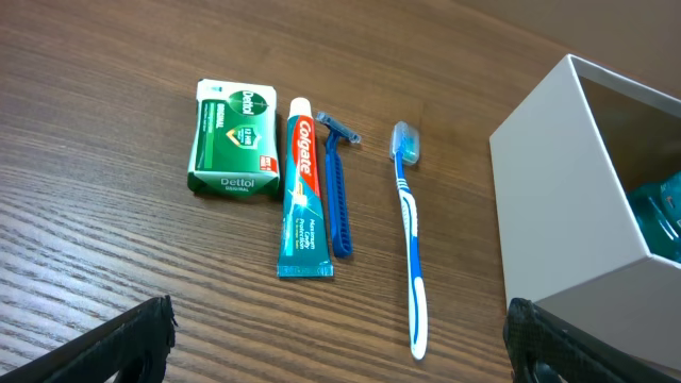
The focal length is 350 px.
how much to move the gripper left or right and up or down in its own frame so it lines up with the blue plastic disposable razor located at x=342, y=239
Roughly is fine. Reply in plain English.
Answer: In the gripper frame, pointing the fingers straight at the blue plastic disposable razor located at x=342, y=239 calls for a shift of 1 mm right and 57 mm down.
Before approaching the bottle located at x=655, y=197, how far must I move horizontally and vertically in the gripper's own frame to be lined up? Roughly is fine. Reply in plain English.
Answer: In the gripper's frame, pointing the fingers straight at the bottle located at x=655, y=197 calls for a shift of 283 mm right and 67 mm down.
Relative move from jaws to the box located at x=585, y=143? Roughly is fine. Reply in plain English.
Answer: Should be 155 mm right, 5 mm up and 138 mm forward.
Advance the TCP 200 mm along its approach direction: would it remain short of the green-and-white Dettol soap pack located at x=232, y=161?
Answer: No.
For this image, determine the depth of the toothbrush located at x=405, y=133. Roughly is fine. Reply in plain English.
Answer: Looks like 299 mm.
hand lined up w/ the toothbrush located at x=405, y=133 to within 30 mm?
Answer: No.
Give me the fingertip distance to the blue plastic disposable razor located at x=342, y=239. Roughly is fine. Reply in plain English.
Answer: Close to 134 mm.
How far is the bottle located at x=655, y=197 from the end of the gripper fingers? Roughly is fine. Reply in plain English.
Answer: Looks like 356 mm.
